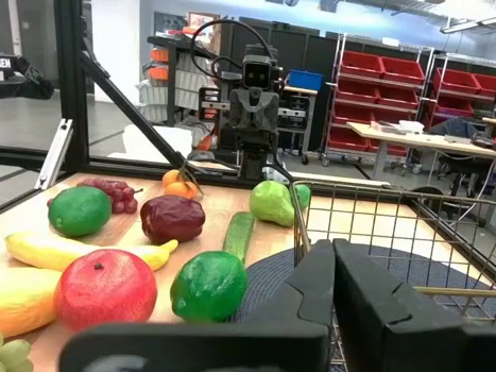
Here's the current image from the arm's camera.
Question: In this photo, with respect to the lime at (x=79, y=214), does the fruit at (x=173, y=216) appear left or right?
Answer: right

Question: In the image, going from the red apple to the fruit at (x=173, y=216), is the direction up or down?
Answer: up

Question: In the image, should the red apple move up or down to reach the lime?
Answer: up

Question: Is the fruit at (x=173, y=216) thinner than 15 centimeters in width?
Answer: yes

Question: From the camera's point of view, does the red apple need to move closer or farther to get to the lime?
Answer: farther

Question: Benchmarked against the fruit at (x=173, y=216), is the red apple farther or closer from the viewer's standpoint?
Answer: closer

